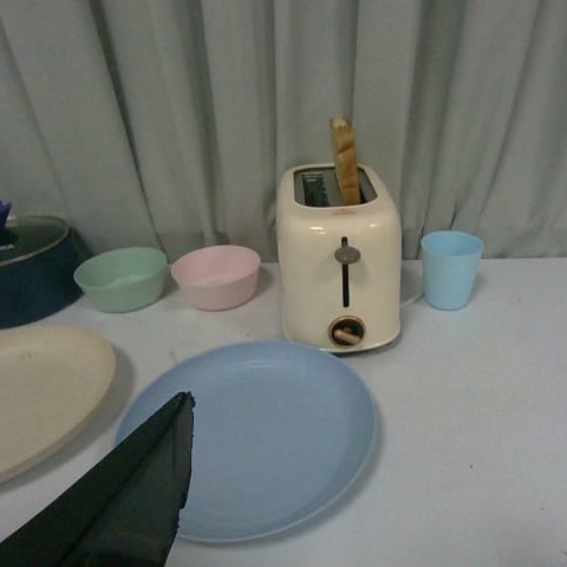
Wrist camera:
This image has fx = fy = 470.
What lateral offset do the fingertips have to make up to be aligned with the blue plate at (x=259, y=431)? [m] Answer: 0.073 meters to the left, more or less.
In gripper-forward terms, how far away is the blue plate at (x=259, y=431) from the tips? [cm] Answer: 23.2 centimeters along the approach axis.
